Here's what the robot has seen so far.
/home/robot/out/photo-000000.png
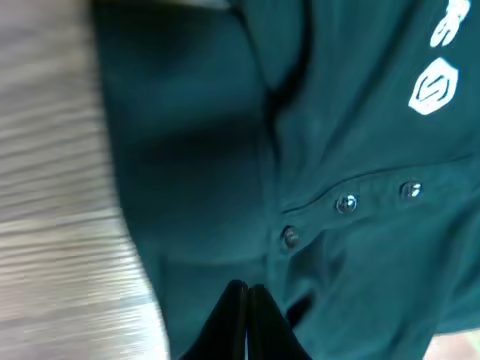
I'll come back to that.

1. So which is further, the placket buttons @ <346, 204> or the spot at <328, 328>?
spot at <328, 328>
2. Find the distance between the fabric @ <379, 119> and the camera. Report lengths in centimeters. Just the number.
15.4
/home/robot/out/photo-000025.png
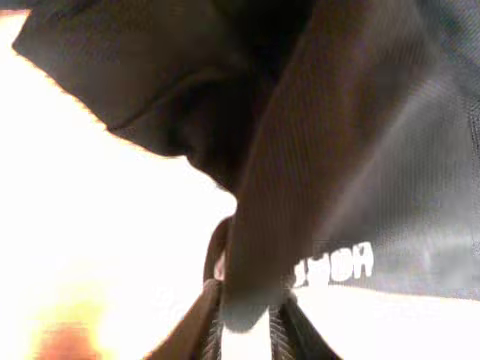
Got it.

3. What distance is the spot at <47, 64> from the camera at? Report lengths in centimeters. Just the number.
11.0
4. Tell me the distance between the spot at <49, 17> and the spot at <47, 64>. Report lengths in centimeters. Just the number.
1.6
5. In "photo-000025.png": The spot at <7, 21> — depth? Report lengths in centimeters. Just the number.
10.2
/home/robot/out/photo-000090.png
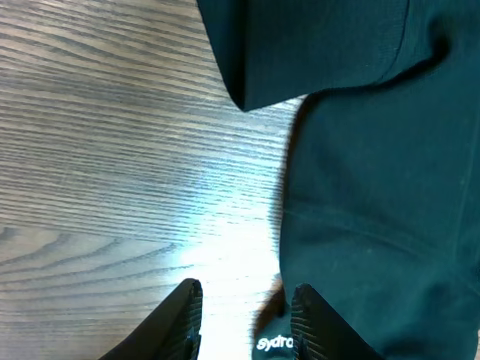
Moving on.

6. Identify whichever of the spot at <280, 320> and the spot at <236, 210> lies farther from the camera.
spot at <280, 320>
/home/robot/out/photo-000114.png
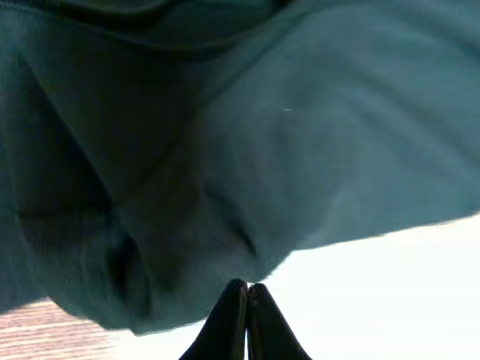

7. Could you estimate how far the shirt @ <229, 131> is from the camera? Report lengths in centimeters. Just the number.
13.2
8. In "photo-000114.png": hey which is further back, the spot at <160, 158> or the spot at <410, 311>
spot at <410, 311>
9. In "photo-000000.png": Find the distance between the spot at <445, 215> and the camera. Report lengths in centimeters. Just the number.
19.7
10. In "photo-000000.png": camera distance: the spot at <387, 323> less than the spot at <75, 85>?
No.
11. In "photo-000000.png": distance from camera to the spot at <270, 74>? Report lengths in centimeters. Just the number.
13.8
